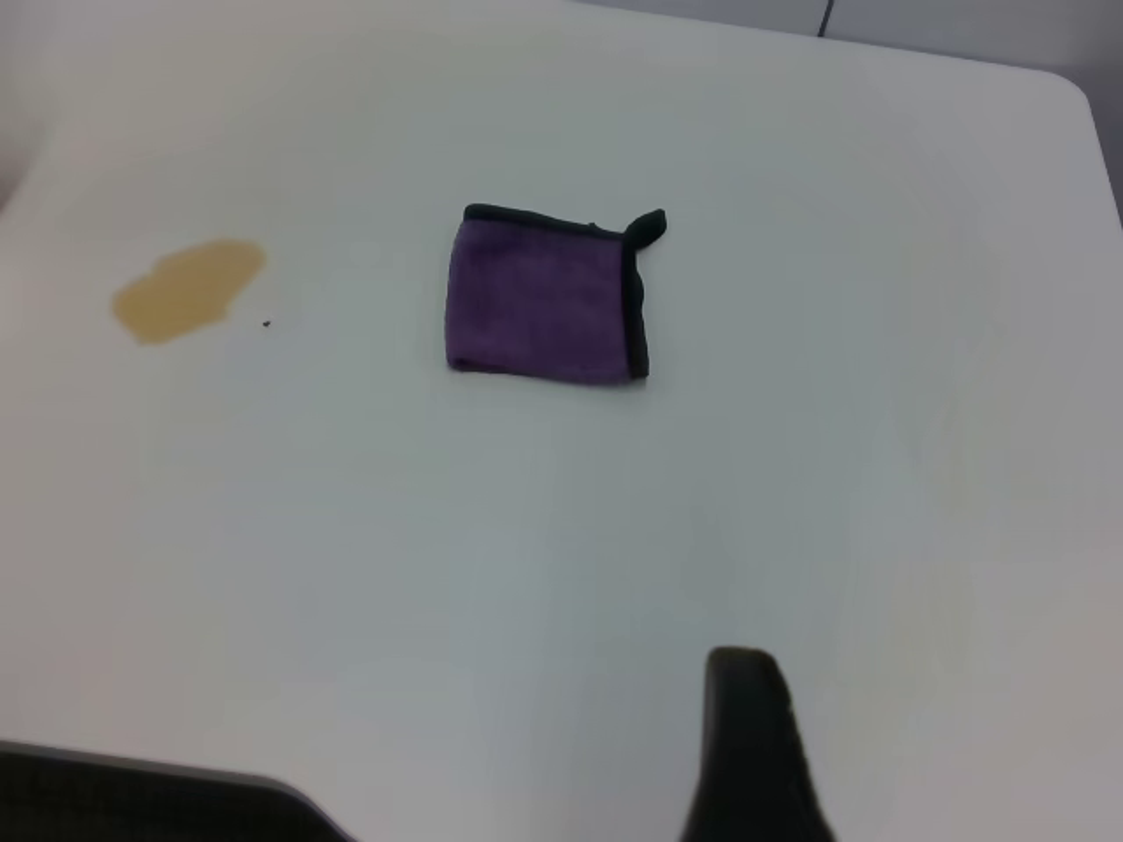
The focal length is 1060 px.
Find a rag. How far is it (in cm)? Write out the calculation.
Location: (541, 318)
Edges: (448, 281), (643, 299)
Size in pixels = √((643 - 448)² + (299 - 281)²) = 196 px
Actual size ≈ 11.2 cm
Distance = focal length · actual size / size in pixels = 1060 · 11.2 / 196 = 60.6 cm
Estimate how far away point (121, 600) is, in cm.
49.9
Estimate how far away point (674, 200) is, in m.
0.675
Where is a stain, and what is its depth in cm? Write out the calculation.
Location: (185, 290)
Edges: (118, 319), (265, 258)
Size in pixels = √((265 - 118)² + (319 - 258)²) = 159 px
Actual size ≈ 8.7 cm
Distance = focal length · actual size / size in pixels = 1060 · 8.7 / 159 = 58.0 cm
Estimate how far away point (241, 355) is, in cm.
58.3
